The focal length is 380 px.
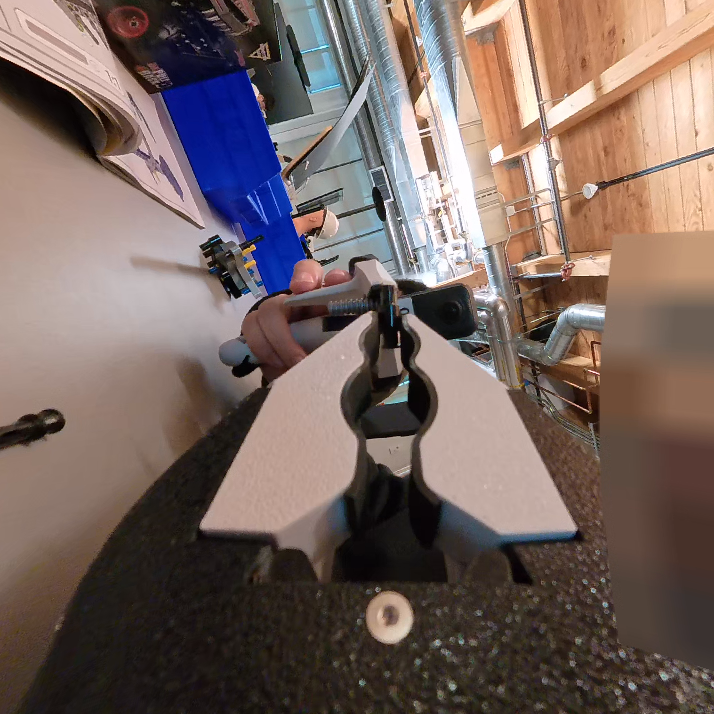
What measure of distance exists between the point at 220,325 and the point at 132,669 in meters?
0.32

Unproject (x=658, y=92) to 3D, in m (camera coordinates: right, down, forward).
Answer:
(2.070, -1.814, 2.410)

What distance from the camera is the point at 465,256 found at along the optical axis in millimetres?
4658

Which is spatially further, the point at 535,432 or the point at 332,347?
the point at 332,347

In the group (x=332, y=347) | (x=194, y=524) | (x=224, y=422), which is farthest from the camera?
(x=332, y=347)

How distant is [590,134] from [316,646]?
4.09 metres

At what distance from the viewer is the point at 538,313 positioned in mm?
4432

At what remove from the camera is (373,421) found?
1.43 m

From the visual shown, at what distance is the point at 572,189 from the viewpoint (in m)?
3.47

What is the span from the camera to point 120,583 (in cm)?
6.1

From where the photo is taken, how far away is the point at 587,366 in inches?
136.17

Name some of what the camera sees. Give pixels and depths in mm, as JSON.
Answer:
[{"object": "partly built model", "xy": [233, 269], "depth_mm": 401}, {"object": "loose black pin", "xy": [11, 433], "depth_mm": 105}]

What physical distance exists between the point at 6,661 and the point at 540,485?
4.62 inches

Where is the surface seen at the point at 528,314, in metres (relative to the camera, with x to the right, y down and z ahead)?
(2.115, -0.519, 4.449)

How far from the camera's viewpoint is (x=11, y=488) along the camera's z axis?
10.4 cm

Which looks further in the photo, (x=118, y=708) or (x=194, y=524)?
(x=194, y=524)

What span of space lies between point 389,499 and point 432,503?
0.38 meters

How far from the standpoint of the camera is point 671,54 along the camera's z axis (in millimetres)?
1955
